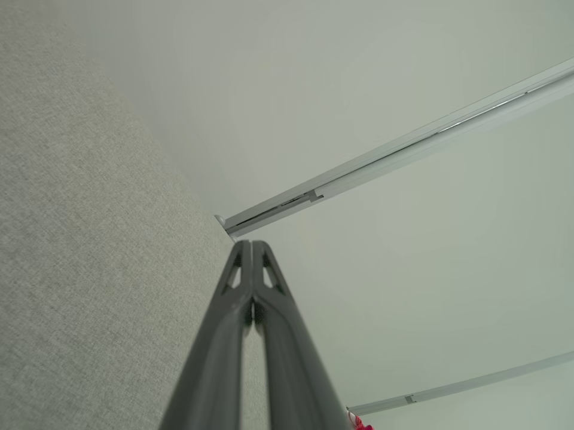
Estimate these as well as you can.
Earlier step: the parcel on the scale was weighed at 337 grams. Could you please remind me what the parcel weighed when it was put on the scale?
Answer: The parcel weighed 337 grams.
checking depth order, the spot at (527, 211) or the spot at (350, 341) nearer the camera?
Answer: Between the spot at (527, 211) and the spot at (350, 341), the one closer to the camera is the spot at (527, 211).
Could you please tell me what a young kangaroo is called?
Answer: A young kangaroo is called a joey.
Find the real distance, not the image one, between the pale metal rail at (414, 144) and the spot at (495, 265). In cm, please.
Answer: The 3D distance between the pale metal rail at (414, 144) and the spot at (495, 265) comes to 48.1 centimetres.
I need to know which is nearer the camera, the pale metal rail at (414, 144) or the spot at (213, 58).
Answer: When the pale metal rail at (414, 144) and the spot at (213, 58) are compared by distance to the camera, the closer is the spot at (213, 58).
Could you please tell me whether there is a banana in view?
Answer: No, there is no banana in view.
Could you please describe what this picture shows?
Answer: A dark grey gripper points towards pale, plain panels crossed by metal rails, with a textured grey-beige surface on the left and a bit of something red at the bottom edge.
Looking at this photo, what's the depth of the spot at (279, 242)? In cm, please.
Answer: The range from the camera to the spot at (279, 242) is 83.3 centimetres.
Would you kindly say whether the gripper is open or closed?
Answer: It is closed.
